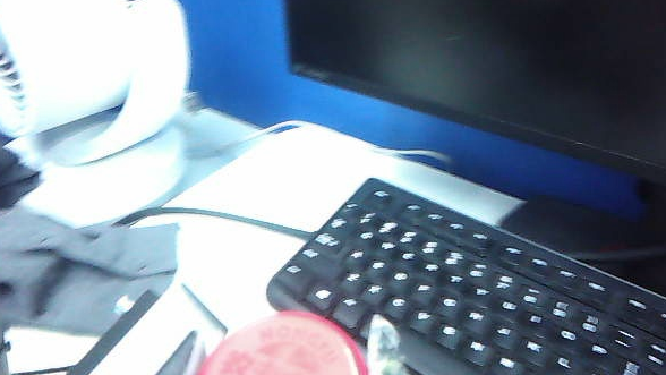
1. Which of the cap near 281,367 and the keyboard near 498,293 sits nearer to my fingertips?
the cap
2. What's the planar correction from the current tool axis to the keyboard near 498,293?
11.8 cm right / 19.6 cm down
